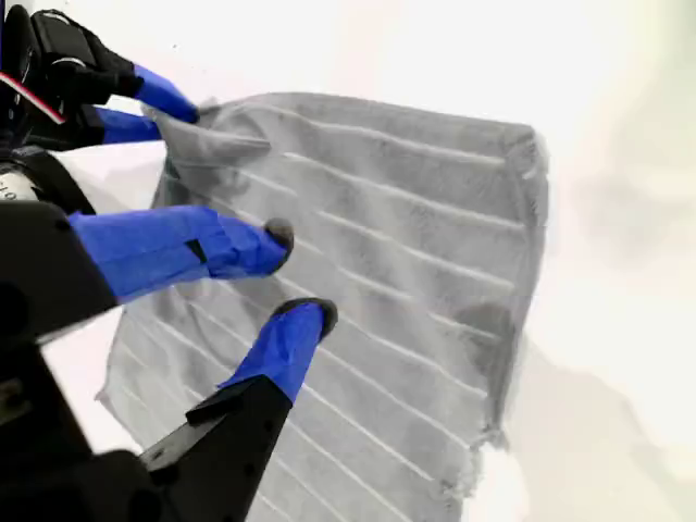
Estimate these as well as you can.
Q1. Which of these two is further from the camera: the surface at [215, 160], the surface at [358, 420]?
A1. the surface at [215, 160]

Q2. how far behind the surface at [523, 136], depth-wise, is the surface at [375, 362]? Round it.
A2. ~2 inches

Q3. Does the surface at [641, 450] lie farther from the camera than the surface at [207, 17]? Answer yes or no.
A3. no

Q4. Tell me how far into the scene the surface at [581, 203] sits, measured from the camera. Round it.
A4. ~7 inches

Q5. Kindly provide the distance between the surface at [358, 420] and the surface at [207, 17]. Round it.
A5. ~11 inches

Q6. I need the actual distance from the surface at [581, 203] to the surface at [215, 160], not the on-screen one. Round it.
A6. ~8 inches

